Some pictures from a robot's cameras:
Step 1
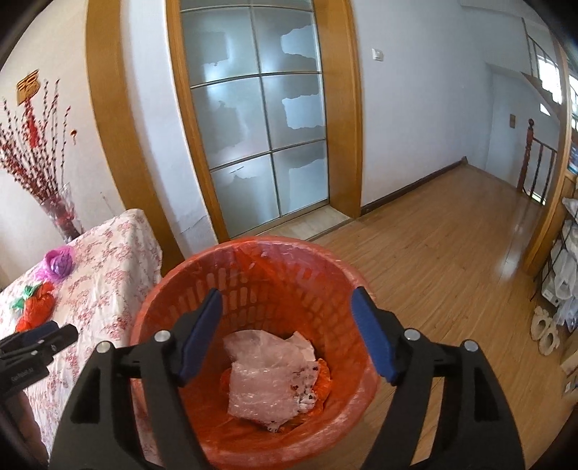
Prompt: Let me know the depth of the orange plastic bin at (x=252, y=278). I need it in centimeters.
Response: The depth is 34 centimeters.

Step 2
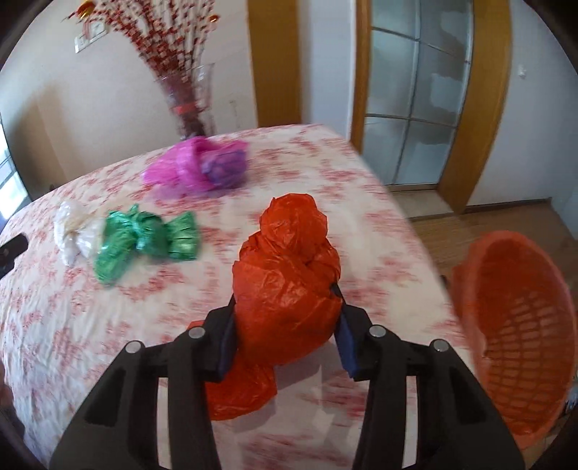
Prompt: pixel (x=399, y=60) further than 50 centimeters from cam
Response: Yep.

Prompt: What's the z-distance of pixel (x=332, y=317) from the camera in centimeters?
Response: I'd say 9 centimeters.

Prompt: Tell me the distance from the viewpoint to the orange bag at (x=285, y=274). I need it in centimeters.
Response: Looks like 9 centimeters.

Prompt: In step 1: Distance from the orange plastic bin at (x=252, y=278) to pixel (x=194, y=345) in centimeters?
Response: The distance is about 27 centimeters.

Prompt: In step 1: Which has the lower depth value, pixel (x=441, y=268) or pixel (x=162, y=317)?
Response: Looks like pixel (x=162, y=317).

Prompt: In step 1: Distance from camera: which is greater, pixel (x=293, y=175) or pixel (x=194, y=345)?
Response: Pixel (x=293, y=175) is deeper.

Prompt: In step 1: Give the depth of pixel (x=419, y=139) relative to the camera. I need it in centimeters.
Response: Roughly 165 centimeters from the viewpoint.

